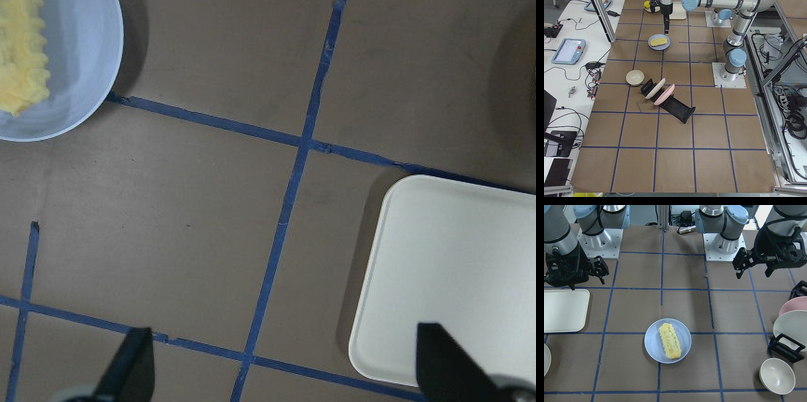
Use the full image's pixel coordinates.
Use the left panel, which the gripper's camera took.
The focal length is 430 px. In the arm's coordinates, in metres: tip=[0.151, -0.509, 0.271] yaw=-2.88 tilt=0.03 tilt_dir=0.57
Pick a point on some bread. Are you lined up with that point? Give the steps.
Bread: at (0, 30)
Going straight down, the gripper lands at: (270, 202)
Error right in the picture ≈ -0.225 m
Error up in the picture ≈ 0.162 m
Picture right, in the arm's axes = (cos(yaw), sin(yaw)) = (cos(-2.88), sin(-2.88)) = (-0.966, -0.259)
Picture up, in the arm's axes = (-sin(yaw), cos(yaw)) = (0.259, -0.966)
Move = error right × picture right + error up × picture up = -0.225 × (-0.966, -0.259) + 0.162 × (0.259, -0.966) = (0.259, -0.098) m
Target = tip + move = (0.151, -0.509) + (0.259, -0.098) = (0.410, -0.607) m
Length of the move = √(0.259² + (-0.098)²) = 0.277 m
Lined up (within 0.02 m)? 0.277 ≥ 0.02, so no
